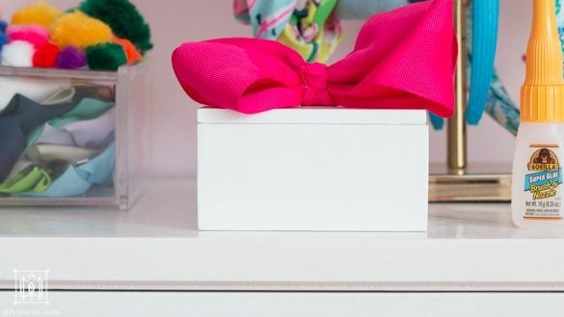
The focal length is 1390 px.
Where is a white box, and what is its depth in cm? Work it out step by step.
Pixel: (313, 171)
Endpoints: (200, 169), (427, 171)
Size in the image = √((427 − 200)² + (171 − 169)²) = 227 px
Real size ≈ 10.1 cm
Depth = focal length × real size / size in the image = 1390 × 10.1 / 227 = 61.8 cm
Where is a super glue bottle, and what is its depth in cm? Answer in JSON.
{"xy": [543, 131], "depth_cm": 63.6}
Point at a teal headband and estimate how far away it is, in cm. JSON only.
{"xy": [482, 9], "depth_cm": 70.4}
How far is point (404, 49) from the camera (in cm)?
62.3
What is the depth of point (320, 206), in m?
0.62
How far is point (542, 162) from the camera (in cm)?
63.4
